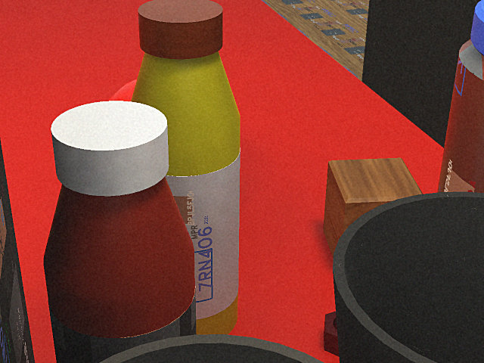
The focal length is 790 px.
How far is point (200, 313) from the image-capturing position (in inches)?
12.63

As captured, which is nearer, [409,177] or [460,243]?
[460,243]

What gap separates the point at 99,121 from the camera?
0.208 metres

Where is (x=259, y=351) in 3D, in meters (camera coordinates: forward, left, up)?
(0.177, -0.004, -0.038)

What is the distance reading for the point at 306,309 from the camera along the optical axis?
0.352 meters

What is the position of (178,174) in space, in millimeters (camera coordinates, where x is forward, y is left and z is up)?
(288, 23, 3)

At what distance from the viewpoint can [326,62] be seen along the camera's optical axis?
0.617 metres

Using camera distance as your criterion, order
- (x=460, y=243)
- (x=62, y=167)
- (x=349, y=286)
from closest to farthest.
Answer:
1. (x=62, y=167)
2. (x=349, y=286)
3. (x=460, y=243)

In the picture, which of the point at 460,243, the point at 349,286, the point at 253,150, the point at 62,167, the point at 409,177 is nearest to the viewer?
the point at 62,167

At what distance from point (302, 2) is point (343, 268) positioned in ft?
11.356

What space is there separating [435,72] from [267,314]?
2.324ft

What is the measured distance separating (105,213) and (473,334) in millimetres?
130

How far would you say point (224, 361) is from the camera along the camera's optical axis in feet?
0.593

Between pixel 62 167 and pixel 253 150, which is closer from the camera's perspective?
pixel 62 167

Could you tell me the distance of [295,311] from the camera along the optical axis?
13.79 inches

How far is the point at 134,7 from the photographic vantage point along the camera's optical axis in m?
0.732

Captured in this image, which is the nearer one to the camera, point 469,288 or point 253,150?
point 469,288

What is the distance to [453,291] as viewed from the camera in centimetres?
25.3

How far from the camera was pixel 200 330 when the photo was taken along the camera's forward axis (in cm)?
32.5

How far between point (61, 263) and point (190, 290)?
0.037 m

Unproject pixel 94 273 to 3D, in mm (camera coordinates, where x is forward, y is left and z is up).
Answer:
(207, 39, -24)

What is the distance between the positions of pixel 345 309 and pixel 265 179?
0.260 metres
